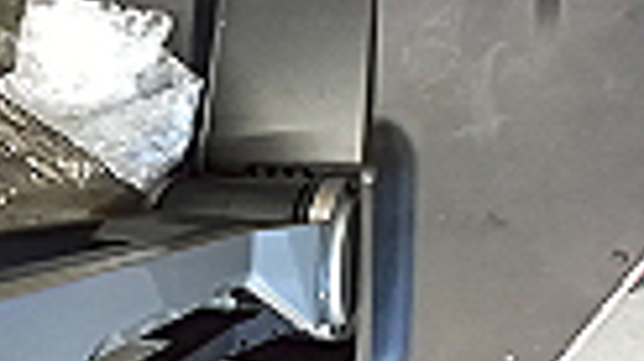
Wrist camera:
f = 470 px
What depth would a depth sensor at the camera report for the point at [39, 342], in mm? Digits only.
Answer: 138
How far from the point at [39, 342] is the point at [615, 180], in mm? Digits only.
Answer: 369
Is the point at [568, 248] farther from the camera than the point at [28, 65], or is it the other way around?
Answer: point at [568, 248]
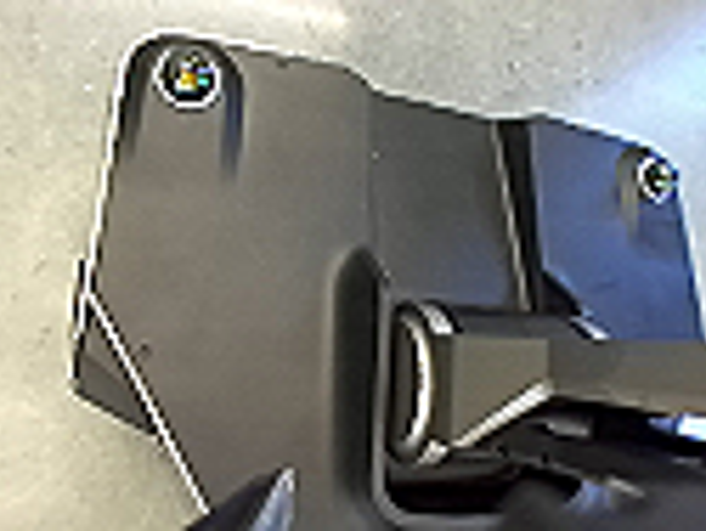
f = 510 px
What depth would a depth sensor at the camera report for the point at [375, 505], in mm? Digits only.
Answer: 392
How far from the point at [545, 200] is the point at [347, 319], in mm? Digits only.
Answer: 279
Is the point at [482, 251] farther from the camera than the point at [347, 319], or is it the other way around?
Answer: point at [482, 251]
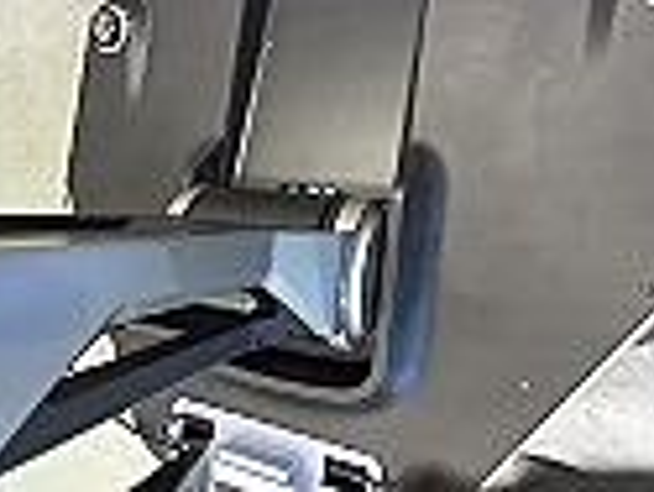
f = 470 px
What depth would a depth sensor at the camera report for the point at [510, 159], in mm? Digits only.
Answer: 380
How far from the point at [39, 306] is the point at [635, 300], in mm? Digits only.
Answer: 367
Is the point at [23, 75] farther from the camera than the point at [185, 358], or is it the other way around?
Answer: point at [23, 75]
